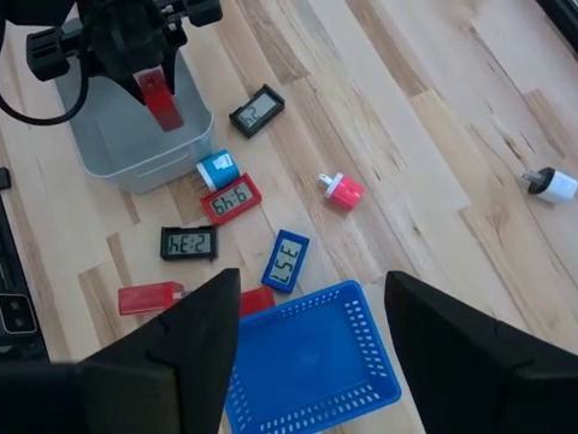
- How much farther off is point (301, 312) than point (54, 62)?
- 0.083 m
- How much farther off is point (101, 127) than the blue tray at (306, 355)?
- 0.066 m
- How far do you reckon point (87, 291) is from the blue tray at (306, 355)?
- 0.252 m
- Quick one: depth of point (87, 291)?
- 0.429 m
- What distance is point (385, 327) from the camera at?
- 0.422 m
